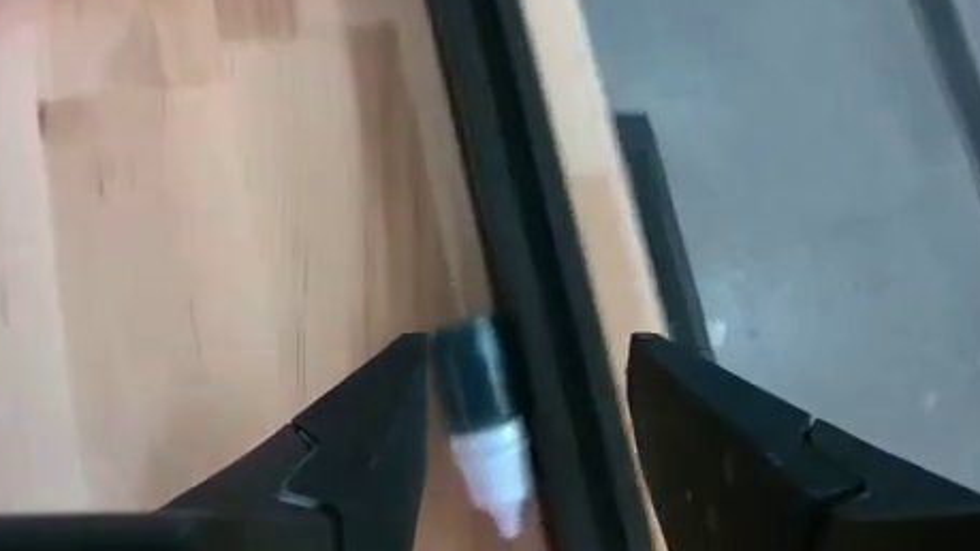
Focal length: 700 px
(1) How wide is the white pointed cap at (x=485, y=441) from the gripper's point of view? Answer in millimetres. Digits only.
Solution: 14
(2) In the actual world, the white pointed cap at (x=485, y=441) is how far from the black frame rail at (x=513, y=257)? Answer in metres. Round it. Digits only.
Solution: 0.04
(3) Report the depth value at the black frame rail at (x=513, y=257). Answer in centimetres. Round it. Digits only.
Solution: 16
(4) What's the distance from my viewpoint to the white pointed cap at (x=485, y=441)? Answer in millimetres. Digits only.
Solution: 150
